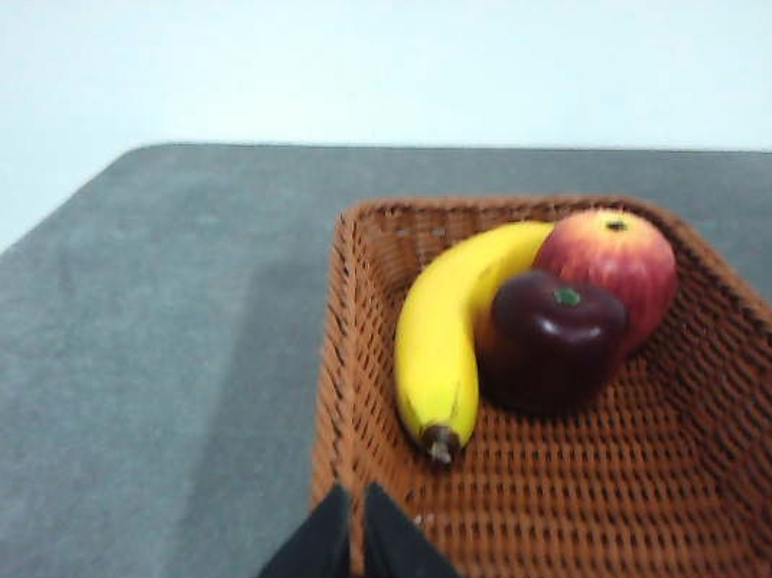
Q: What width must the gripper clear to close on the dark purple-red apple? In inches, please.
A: approx. 2.1 inches
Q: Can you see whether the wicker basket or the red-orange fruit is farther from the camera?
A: the red-orange fruit
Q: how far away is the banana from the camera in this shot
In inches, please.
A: approx. 11.3 inches
